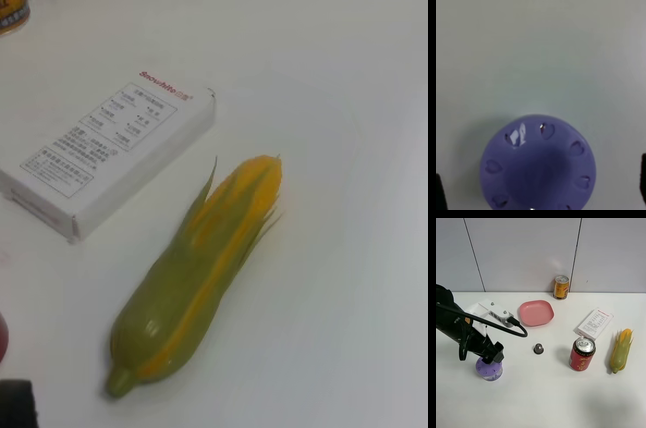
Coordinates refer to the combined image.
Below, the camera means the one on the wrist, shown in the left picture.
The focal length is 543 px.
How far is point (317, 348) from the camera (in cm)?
37.8
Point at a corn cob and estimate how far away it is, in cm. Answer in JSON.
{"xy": [197, 278], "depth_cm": 36.5}
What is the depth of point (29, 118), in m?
0.541
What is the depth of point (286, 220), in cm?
46.1
